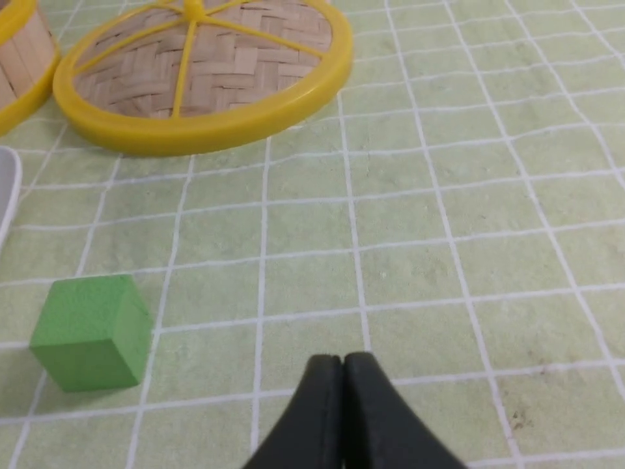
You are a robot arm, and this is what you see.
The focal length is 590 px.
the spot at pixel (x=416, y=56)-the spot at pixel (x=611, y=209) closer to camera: The spot at pixel (x=611, y=209).
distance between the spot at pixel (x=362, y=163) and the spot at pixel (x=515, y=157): 3 inches.
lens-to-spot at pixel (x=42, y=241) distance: 13 inches.
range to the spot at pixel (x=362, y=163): 14 inches.
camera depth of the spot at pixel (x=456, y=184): 13 inches.
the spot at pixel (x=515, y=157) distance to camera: 13 inches.
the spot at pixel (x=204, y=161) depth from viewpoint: 15 inches.
